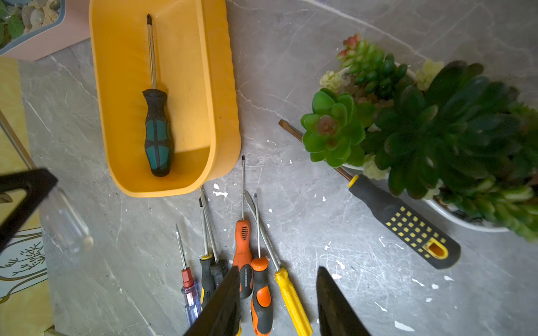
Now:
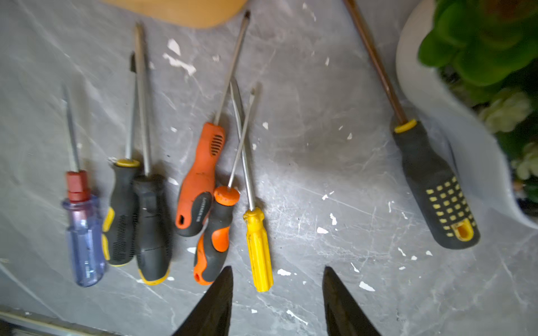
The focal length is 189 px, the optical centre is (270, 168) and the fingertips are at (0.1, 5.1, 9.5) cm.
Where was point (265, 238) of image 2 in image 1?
[293, 291]
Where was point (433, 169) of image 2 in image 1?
[381, 206]
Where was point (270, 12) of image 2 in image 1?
[253, 151]
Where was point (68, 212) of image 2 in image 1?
[184, 295]
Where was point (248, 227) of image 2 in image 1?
[278, 284]
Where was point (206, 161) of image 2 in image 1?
[242, 245]
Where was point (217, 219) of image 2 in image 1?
[256, 282]
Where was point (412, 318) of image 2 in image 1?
out of view
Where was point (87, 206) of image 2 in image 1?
[192, 289]
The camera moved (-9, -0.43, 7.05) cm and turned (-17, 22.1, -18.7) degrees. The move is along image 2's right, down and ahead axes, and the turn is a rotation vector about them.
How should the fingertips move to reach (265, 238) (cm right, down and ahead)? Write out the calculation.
Match in image 1: (293, 291)
Lens distortion: small
Without the rotation = (293, 291) rotated by (17, -22.1, 18.7) degrees = (192, 217)
Parallax in x = 192 - 265 = -73 px
Pixels from centre = 192 - 270 = -78 px
Depth = (focal length * move right - pixels from centre * move ahead) / parallax = (189 * (-9) - (-78) * 7.05) / (-73) = (-1701 - (-549.9)) / (-73) = -1151.1 / (-73) = 15.8 cm
Right of the camera ~ -0.4 cm
Down from the camera ~ 5.5 cm
From the fingertips = (right, down, depth) - fingertips = (-0.4, 5.5, 15.8) - (0.1, 5.1, 9.5) = (-0.5, 0.4, 6.3) cm
Between the fingers? no
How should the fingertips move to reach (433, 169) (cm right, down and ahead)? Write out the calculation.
Match in image 1: (381, 206)
Lens distortion: small
Without the rotation = (381, 206) rotated by (17, -22.1, 18.7) degrees = (290, 166)
Parallax in x = 290 - 433 = -143 px
Pixels from centre = 290 - 270 = 20 px
Depth = (focal length * move right - pixels from centre * move ahead) / parallax = (189 * (-9) - 20 * 7.05) / (-143) = (-1701 - 141) / (-143) = -1842 / (-143) = 12.9 cm
Right of the camera = (x - centre x) * depth / focal length = (433 - 270) * 12.9 / 189 = 11.1 cm
Down from the camera = (y - centre y) * depth / focal length = (169 - 168) * 12.9 / 189 = 0.1 cm
From the fingertips = (right, down, depth) - fingertips = (11.1, 0.1, 12.9) - (0.1, 5.1, 9.5) = (11.0, -5.0, 3.4) cm
Between the fingers? no
